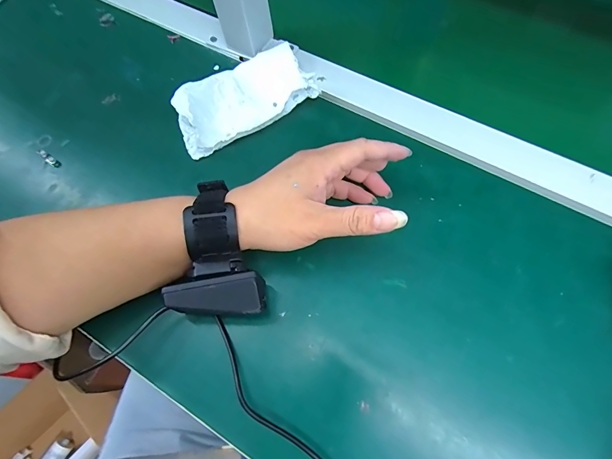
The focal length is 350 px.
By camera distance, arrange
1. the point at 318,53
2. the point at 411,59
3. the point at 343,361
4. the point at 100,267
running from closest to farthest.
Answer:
the point at 100,267 < the point at 343,361 < the point at 318,53 < the point at 411,59

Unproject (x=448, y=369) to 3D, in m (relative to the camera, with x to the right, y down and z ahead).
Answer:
(0.105, 0.103, 0.253)

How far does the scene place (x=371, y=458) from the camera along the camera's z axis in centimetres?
23.3

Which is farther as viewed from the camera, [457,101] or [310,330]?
[457,101]

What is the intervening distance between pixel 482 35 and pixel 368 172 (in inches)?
20.22

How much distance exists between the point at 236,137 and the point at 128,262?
0.521 feet

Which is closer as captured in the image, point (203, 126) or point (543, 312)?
point (543, 312)

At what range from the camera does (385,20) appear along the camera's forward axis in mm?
588

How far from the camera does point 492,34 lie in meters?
0.620

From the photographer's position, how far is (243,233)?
0.796 feet

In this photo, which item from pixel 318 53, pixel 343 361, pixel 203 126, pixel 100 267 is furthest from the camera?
pixel 318 53

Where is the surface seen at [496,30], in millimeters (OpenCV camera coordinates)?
(340, -356, 616)

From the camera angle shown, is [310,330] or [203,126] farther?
[203,126]

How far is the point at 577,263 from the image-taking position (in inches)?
10.77

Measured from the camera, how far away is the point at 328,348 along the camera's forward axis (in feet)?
0.871

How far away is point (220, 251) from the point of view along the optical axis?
0.246m

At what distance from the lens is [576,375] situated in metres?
0.244

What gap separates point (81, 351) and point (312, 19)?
811 millimetres

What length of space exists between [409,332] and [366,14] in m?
0.525

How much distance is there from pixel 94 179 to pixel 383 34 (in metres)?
0.518

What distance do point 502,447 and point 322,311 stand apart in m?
0.151

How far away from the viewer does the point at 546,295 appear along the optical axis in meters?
0.268

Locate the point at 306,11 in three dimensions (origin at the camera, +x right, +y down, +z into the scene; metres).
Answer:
(0.000, -0.314, 0.503)
